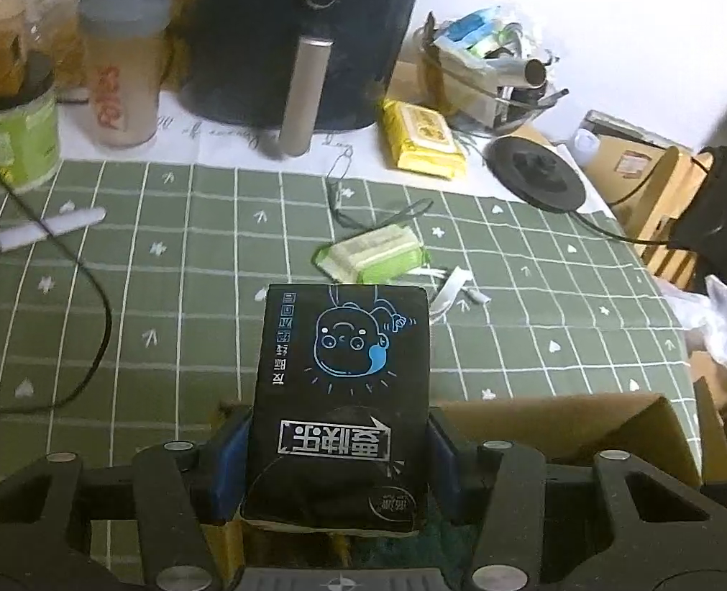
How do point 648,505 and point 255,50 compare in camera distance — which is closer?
point 648,505

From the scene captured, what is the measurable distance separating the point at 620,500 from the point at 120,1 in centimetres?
49.4

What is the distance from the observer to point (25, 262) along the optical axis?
1.318 feet

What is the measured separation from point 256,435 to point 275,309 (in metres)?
0.038

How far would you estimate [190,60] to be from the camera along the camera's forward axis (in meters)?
0.543

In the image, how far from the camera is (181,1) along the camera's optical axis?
0.693 metres

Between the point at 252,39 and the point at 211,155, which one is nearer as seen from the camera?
the point at 252,39

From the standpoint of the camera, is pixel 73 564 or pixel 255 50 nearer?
pixel 73 564

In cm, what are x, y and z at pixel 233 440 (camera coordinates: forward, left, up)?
(11.8, 3.0, -3.4)

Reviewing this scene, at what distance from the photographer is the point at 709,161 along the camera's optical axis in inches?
25.88

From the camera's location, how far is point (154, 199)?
1.611 feet

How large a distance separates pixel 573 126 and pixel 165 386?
103.7 centimetres

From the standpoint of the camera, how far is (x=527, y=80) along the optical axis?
1.758 feet

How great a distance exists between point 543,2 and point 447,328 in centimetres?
72.5

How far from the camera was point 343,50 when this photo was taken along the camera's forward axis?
525 mm

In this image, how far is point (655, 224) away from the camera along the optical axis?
27.79 inches

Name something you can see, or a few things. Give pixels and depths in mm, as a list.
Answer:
- black tissue pack (340, 394): 137 mm

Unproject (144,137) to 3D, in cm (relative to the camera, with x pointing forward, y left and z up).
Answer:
(51.2, 23.0, 16.8)
